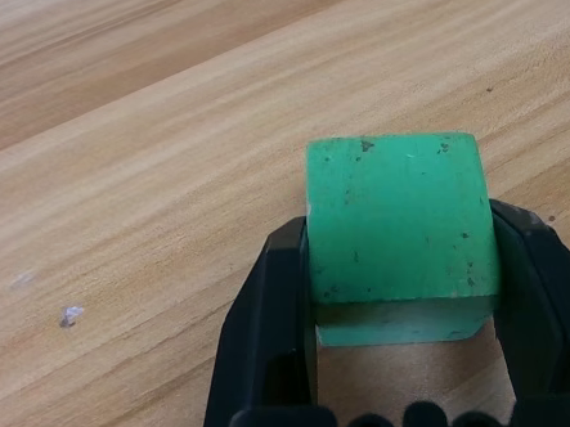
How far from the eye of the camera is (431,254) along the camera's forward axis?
102 mm

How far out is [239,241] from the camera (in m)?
0.146

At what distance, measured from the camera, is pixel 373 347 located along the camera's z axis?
13.0 cm

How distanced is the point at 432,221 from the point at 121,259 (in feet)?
0.289

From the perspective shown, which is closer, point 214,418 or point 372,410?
point 214,418

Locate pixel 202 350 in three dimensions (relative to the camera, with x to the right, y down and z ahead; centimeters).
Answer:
(-2.1, 3.5, 13.2)

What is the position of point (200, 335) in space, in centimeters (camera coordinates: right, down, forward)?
(-2.2, 3.1, 13.4)

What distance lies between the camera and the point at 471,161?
11.1 cm

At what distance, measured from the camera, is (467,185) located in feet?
0.354

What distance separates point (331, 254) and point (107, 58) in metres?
0.126

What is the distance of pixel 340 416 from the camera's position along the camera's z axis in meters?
0.124

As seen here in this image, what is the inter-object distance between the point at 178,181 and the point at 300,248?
6.9cm

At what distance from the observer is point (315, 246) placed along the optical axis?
0.348ft

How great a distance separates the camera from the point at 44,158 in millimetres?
167

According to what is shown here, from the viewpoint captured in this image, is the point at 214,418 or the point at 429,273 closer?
the point at 214,418

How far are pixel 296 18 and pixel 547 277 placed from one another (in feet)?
0.457

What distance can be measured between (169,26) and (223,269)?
10.2 cm

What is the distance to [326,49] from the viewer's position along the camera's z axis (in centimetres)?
17.9

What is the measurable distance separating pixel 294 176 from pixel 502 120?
70 mm

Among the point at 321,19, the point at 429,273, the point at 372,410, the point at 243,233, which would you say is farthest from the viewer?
the point at 321,19

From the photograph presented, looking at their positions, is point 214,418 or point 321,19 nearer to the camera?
point 214,418

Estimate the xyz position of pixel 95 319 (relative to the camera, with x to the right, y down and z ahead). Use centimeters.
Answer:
(-5.0, 2.8, 13.9)

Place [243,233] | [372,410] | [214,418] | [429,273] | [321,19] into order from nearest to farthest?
[214,418], [429,273], [372,410], [243,233], [321,19]
